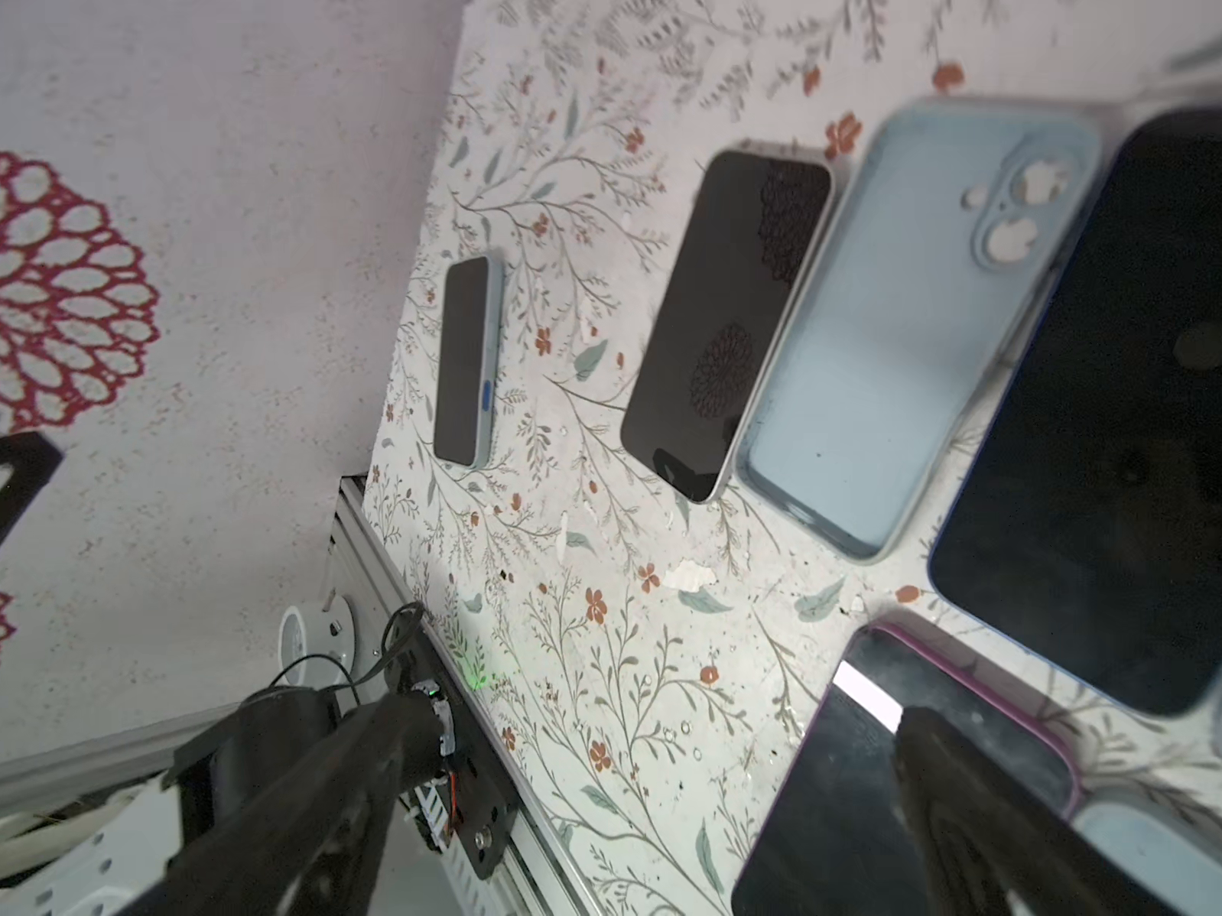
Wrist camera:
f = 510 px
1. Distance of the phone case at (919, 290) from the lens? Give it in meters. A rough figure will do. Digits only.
0.19
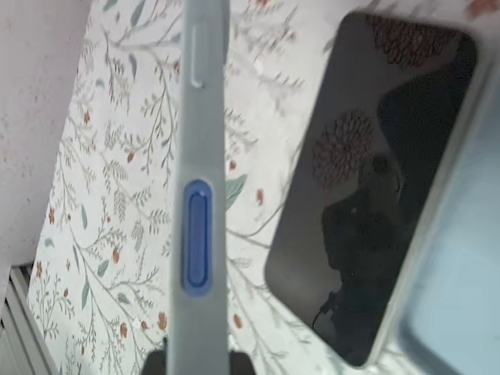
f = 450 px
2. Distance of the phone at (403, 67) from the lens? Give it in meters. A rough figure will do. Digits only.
0.20
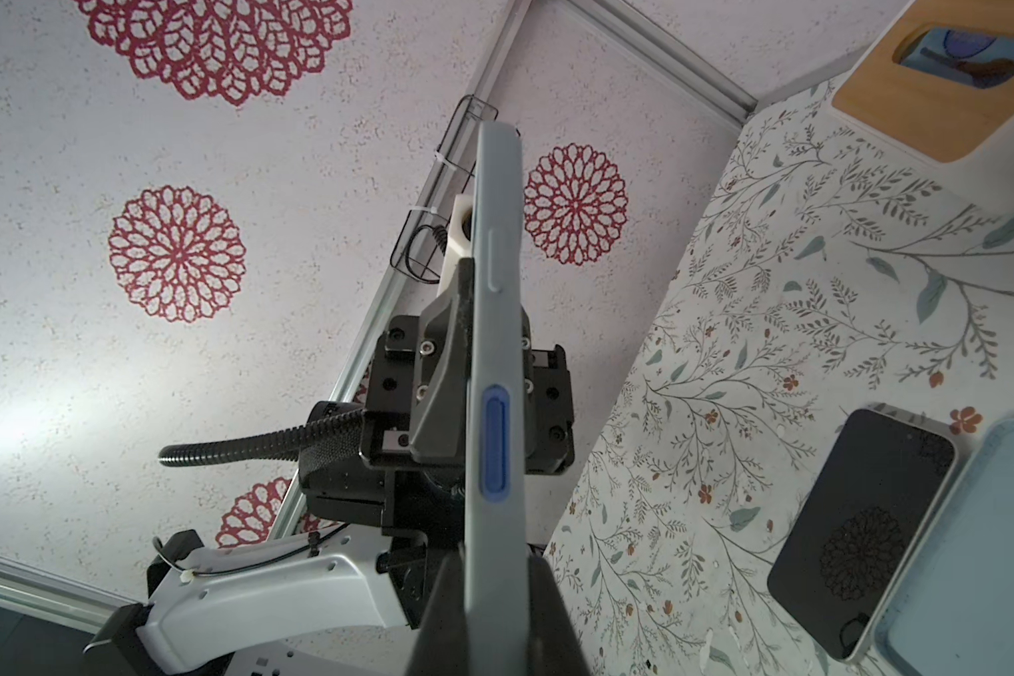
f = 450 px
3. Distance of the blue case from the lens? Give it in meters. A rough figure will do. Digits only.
0.23
